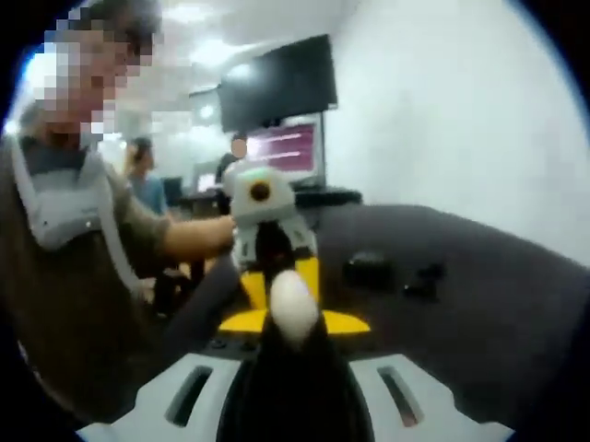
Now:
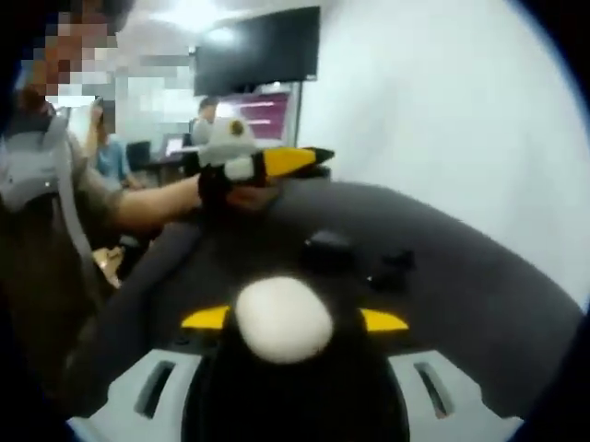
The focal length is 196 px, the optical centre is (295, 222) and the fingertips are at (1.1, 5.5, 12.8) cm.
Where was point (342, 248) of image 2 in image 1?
[380, 264]
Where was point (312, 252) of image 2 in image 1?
[352, 270]
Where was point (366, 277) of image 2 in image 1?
[401, 289]
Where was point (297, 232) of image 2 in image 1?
[338, 254]
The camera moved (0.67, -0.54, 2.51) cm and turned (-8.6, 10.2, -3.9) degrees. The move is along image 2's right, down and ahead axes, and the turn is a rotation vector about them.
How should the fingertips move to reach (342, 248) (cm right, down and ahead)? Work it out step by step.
In image 1: (380, 264)
Lens distortion: too large to triangulate
Estimated depth ≈ 18.9 cm
Right of the camera ≈ 4.7 cm
Down from the camera ≈ 2.6 cm
From the fingertips = (right, down, depth) - fingertips = (4.7, 2.6, 18.9) - (1.1, 5.5, 12.8) = (3.6, -2.9, 6.1) cm
Between the fingers? no
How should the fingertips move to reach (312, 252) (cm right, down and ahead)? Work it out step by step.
In image 1: (352, 270)
Lens distortion: too large to triangulate
Estimated depth ≈ 19.2 cm
Right of the camera = (x - centre x) · depth / focal length = (312 - 295) · 19.2 / 196 = 1.7 cm
Down from the camera = (y - centre y) · depth / focal length = (252 - 222) · 19.2 / 196 = 2.9 cm
From the fingertips = (right, down, depth) - fingertips = (1.7, 2.9, 19.2) - (1.1, 5.5, 12.8) = (0.6, -2.6, 6.4) cm
Between the fingers? no
